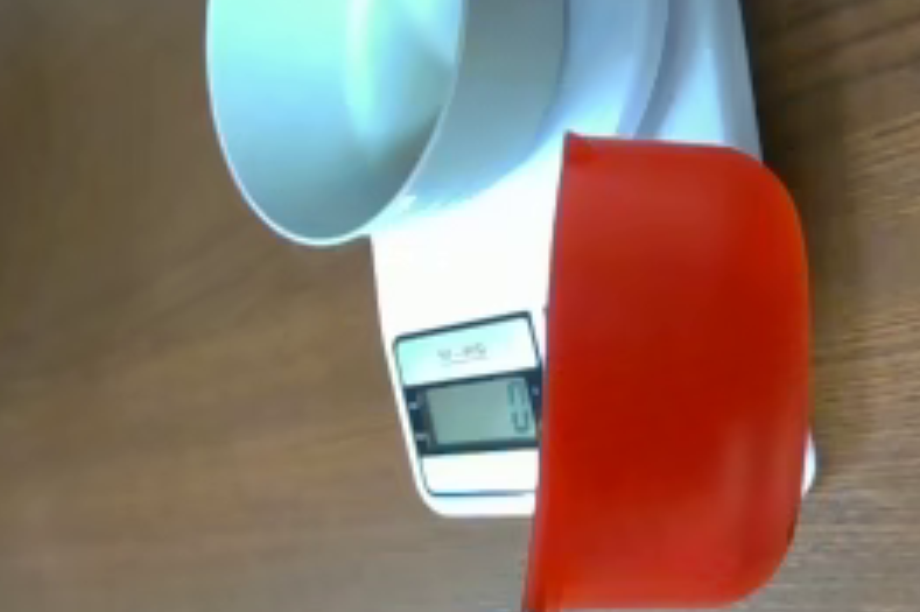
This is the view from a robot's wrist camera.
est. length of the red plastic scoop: 0.042 m
